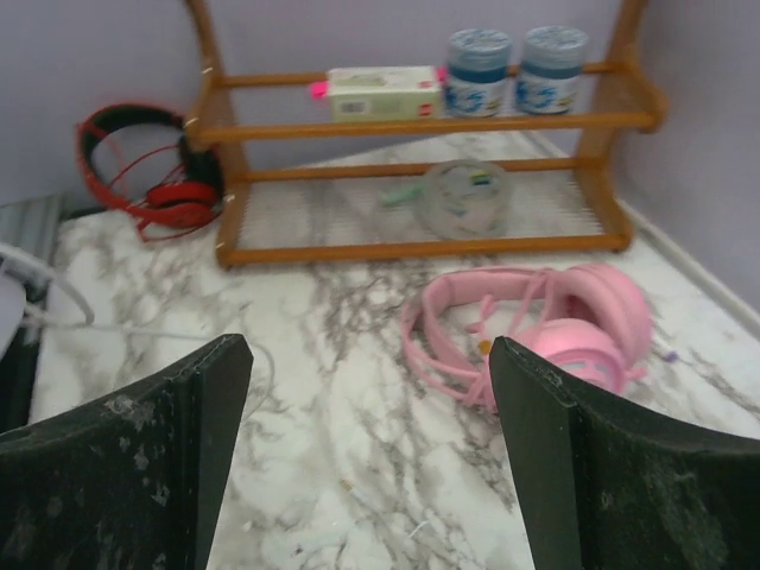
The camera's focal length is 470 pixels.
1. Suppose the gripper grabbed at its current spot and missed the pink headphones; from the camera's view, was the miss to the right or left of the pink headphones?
Left.
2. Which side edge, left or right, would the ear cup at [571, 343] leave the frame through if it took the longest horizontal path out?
Left.
